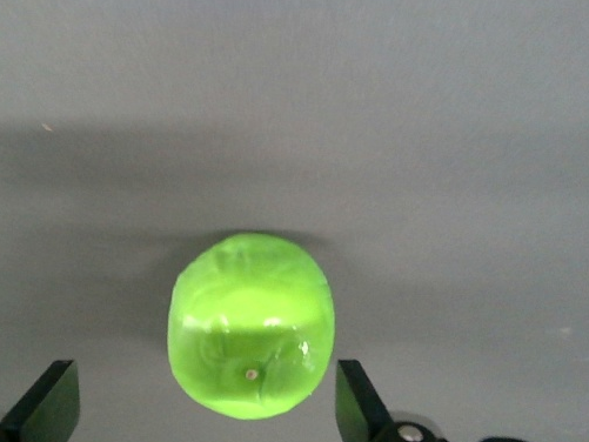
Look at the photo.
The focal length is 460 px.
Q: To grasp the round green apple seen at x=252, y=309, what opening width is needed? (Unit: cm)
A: about 6.9 centimeters
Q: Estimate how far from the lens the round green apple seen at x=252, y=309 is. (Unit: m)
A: about 0.177 meters
